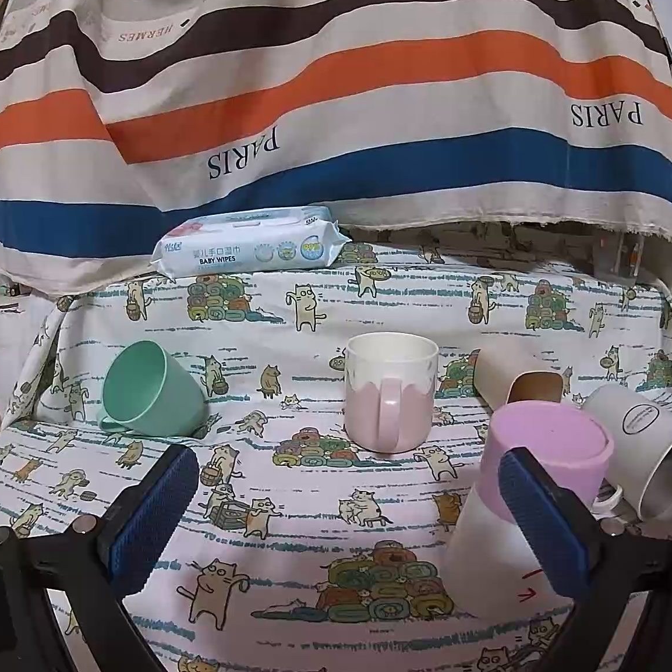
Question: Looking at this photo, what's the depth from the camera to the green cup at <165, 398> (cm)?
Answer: 30.7

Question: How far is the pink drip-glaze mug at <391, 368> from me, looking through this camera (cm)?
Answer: 28.6

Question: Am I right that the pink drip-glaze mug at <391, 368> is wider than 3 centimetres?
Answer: Yes

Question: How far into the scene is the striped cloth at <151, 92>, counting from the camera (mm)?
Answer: 311

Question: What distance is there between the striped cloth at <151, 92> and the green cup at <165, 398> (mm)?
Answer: 366

